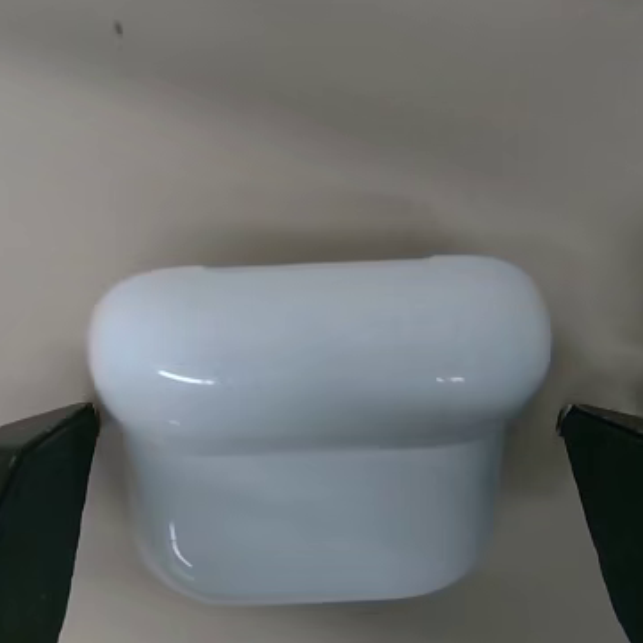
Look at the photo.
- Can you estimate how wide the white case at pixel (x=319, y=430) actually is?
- 0.047 meters
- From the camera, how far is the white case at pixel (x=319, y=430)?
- 0.083 meters
